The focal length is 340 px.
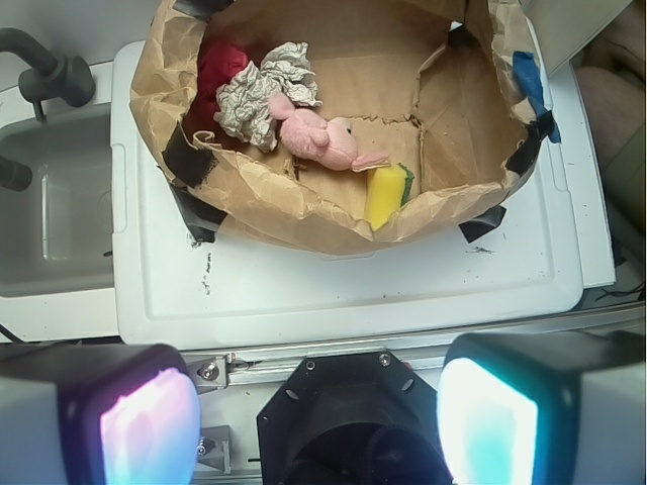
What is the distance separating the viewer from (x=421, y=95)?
0.285 metres

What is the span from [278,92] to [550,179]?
0.256 metres

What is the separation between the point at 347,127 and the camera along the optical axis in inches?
10.52

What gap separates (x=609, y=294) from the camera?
0.287 meters

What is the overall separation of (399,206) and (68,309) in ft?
1.115

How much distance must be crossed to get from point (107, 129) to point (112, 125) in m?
0.034

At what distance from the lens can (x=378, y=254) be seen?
11.48 inches

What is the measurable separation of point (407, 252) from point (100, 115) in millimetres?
344

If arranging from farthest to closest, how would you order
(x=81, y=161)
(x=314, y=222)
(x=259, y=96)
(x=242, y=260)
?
1. (x=81, y=161)
2. (x=242, y=260)
3. (x=259, y=96)
4. (x=314, y=222)

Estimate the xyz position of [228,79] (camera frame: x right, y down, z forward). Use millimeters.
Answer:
(-60, -129, 251)

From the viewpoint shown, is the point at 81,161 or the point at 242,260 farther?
the point at 81,161

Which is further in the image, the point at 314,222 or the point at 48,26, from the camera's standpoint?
the point at 48,26

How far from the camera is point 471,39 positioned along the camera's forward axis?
0.900ft

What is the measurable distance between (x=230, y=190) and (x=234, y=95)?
11.6cm

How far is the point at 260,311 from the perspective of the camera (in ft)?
0.954

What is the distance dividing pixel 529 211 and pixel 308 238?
0.764 feet

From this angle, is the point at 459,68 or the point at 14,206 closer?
the point at 459,68

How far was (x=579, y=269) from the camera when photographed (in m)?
0.287

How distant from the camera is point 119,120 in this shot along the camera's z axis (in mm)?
316

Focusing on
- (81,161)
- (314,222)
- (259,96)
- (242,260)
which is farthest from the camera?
(81,161)

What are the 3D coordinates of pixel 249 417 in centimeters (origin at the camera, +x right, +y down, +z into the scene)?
(-5.0, 14.7, 28.4)

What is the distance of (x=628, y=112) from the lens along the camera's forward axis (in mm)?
304

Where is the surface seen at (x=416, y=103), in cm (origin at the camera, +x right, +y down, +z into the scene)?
(9.3, -12.3, 28.1)
